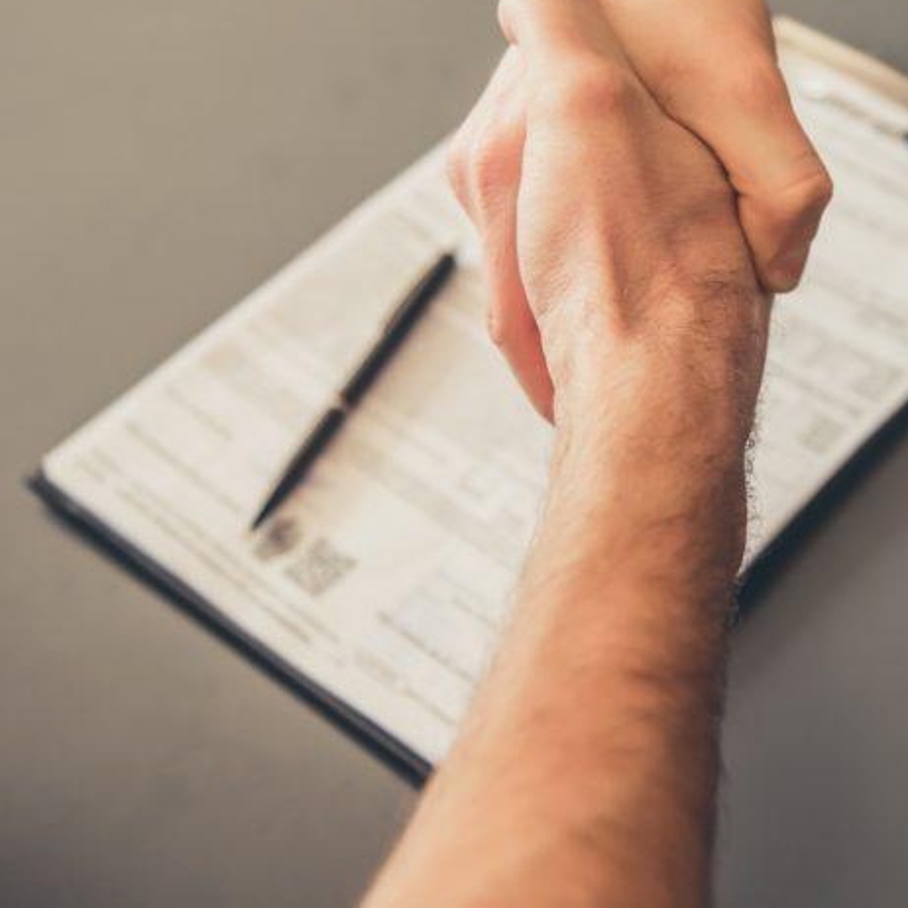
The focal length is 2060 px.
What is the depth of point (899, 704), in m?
0.536
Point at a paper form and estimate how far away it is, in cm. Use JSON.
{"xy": [470, 429], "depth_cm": 59.4}
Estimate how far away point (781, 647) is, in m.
0.547
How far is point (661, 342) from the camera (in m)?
0.521
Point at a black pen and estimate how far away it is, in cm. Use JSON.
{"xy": [358, 384], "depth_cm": 60.4}
